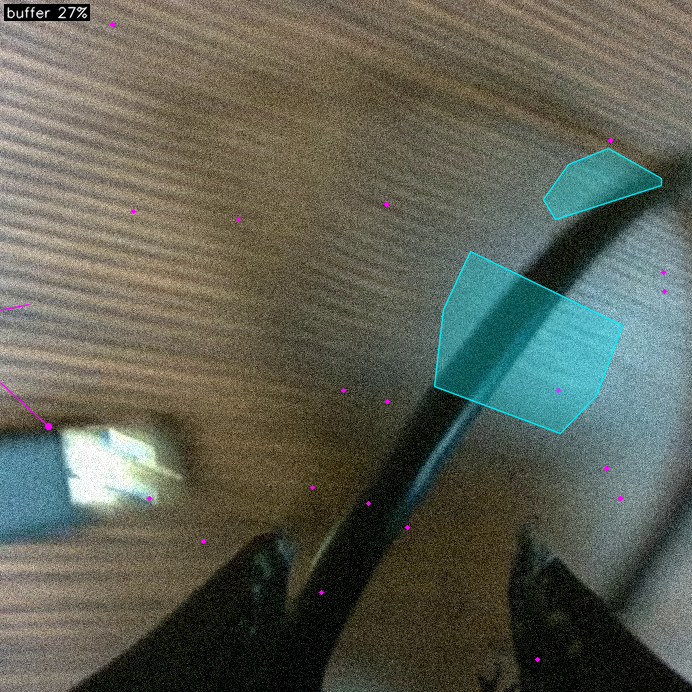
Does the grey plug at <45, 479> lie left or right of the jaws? left
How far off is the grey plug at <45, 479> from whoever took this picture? roughly 9.1cm
